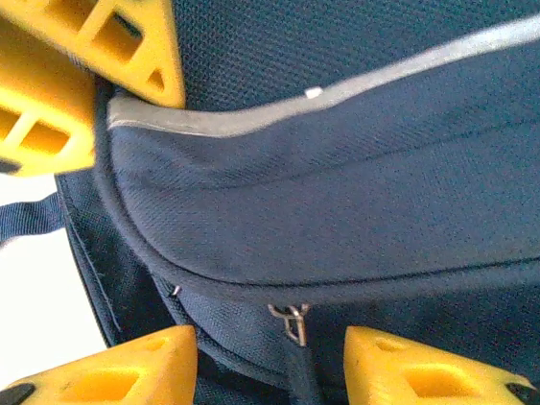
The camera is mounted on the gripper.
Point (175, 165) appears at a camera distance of 10.2 cm.
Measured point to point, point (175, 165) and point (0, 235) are 18.4 cm apart.
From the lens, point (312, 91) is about 10.0 cm away.
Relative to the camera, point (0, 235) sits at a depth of 22.2 cm.
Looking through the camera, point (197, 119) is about 10.5 cm away.
